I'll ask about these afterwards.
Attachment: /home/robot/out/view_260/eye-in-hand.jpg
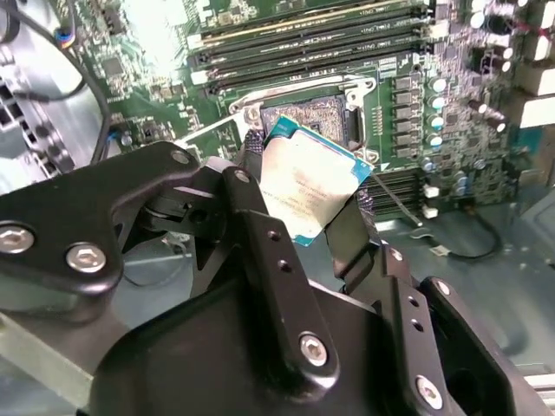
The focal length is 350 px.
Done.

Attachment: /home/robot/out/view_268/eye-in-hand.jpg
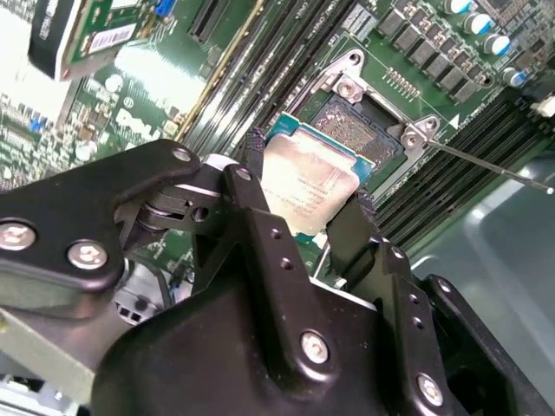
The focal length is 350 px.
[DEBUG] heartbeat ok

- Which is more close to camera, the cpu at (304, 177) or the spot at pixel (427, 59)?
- the cpu at (304, 177)
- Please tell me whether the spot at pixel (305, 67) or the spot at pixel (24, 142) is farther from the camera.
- the spot at pixel (24, 142)
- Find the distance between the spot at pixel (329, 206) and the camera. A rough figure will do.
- 15 cm
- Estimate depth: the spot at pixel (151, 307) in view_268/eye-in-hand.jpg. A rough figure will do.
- 29 cm
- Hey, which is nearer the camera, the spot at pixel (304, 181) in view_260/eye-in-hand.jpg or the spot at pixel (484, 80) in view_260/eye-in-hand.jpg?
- the spot at pixel (304, 181) in view_260/eye-in-hand.jpg
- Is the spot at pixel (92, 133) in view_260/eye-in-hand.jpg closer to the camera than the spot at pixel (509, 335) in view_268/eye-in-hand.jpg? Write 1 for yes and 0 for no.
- 0
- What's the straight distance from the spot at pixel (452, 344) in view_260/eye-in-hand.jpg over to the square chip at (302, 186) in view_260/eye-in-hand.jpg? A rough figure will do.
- 8 cm
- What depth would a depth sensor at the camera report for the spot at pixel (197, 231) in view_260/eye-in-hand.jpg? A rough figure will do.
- 11 cm
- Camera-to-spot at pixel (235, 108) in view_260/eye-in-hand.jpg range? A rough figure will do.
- 25 cm
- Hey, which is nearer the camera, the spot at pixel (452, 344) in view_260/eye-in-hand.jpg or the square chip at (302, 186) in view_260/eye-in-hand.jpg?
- the spot at pixel (452, 344) in view_260/eye-in-hand.jpg
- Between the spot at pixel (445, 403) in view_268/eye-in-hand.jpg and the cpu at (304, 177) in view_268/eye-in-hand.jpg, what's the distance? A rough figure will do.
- 10 cm
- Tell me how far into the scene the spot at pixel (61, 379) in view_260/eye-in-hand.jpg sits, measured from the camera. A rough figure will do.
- 6 cm
